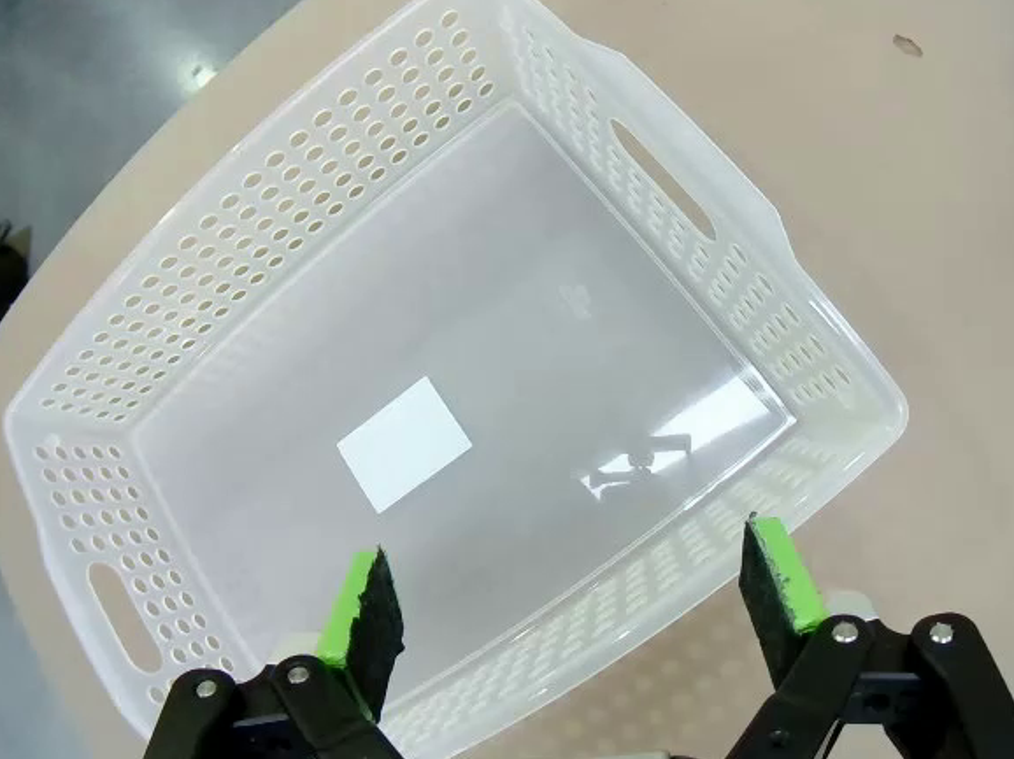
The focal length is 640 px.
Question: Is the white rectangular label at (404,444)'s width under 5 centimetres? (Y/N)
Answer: Y

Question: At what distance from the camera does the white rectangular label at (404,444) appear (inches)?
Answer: 10.0 inches

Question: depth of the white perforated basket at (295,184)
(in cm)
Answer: 23.2 centimetres

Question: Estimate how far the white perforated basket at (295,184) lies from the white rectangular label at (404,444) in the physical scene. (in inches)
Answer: 4.5 inches

